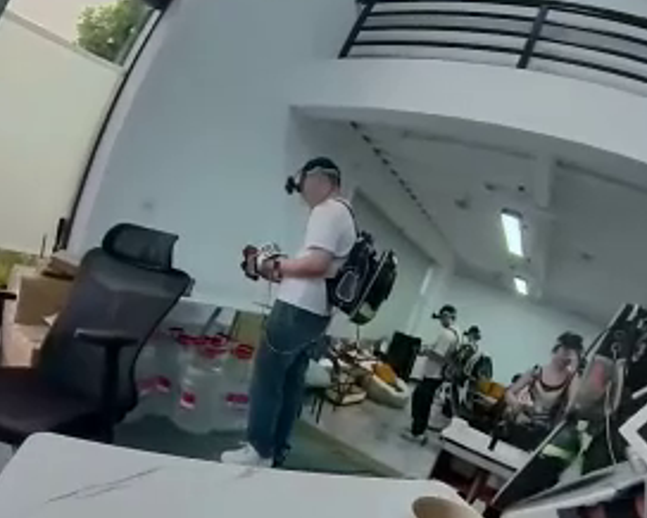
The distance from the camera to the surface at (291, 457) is 205 centimetres.
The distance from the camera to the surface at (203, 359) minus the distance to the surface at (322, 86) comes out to -85 centimetres.
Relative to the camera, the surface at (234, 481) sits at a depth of 43 centimetres.
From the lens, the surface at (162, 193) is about 248 centimetres away.
